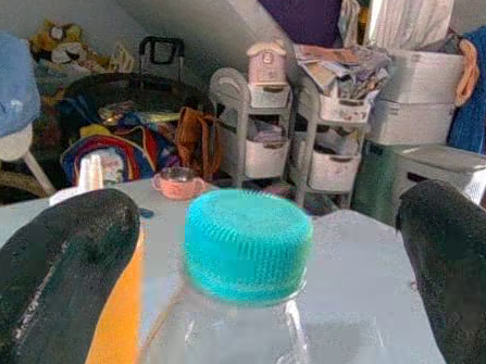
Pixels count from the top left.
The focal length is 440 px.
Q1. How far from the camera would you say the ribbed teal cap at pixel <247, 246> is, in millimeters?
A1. Maybe 87 mm.

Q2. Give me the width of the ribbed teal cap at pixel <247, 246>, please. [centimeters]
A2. About 2.7 cm, judging by the image.

